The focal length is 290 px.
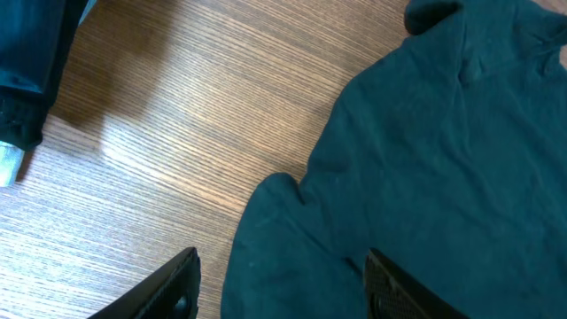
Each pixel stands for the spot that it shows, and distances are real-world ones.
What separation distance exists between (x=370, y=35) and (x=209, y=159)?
0.546ft

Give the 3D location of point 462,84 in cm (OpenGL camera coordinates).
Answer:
(15.9, 6.7, -25.4)

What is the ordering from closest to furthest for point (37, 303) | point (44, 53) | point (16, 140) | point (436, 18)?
point (44, 53)
point (16, 140)
point (37, 303)
point (436, 18)

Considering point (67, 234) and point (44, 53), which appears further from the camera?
point (67, 234)

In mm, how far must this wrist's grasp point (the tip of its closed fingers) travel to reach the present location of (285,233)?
132

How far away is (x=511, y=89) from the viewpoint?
0.265 metres

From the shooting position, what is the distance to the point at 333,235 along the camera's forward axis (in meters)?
0.232

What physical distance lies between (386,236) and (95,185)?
233 mm

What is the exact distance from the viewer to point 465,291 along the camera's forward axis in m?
0.268

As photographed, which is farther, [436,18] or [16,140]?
[436,18]

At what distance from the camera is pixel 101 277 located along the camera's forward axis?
0.208 m

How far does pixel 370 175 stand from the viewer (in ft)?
0.787

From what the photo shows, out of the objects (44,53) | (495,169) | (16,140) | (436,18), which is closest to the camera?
(44,53)

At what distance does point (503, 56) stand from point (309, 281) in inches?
10.38

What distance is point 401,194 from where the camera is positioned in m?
0.248

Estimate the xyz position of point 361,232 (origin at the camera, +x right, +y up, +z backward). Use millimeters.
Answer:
(66, -61, -241)

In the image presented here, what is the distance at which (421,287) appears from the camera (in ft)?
0.221

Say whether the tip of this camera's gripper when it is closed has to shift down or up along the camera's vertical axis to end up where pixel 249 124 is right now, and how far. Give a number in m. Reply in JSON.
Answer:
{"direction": "up", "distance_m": 0.061}

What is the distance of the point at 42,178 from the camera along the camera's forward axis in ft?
0.646

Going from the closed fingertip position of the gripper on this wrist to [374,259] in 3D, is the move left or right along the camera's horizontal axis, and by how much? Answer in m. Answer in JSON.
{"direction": "right", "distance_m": 0.028}

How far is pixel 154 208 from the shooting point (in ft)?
0.697

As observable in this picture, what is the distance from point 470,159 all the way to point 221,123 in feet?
0.732

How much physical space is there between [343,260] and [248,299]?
0.267ft

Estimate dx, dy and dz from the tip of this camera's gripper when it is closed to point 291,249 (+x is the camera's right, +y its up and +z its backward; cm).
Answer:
(0.8, -3.7, -13.0)

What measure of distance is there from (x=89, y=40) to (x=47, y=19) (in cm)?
8.2

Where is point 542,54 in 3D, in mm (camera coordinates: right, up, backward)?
(241, 98, -264)
